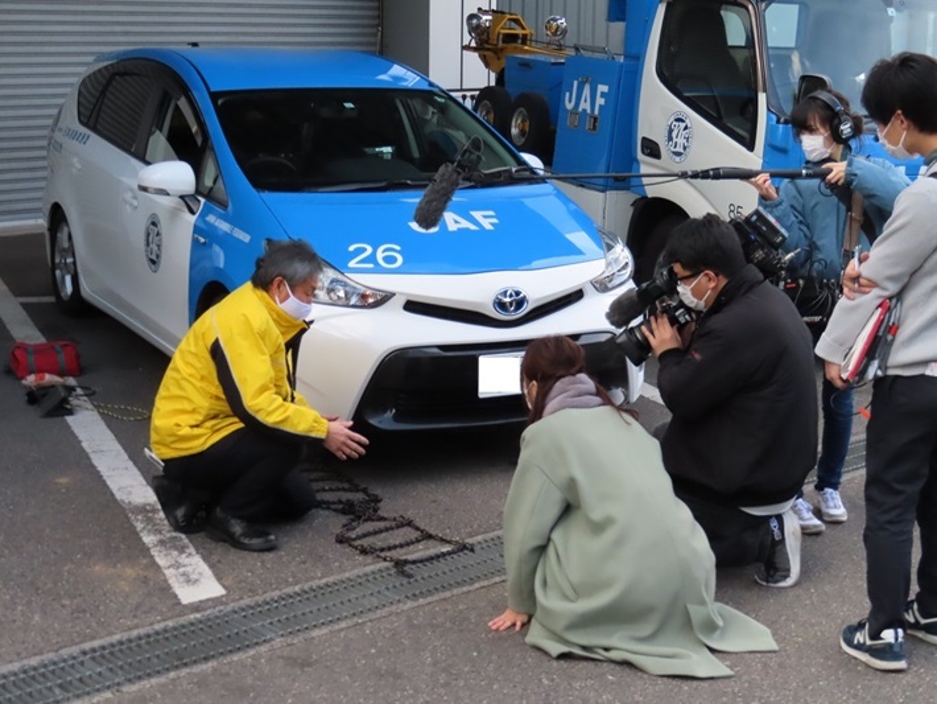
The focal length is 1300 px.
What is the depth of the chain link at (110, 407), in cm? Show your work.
Endpoints: (72, 392), (149, 418)
Physical span ≈ 38.4 cm
Apparent span = sqrt((149 - 72)^2 + (418 - 392)^2) = 81 px
Distance from the camera = focal length * physical span / apparent span = 1300 * 38.4 / 81 = 616.3 cm
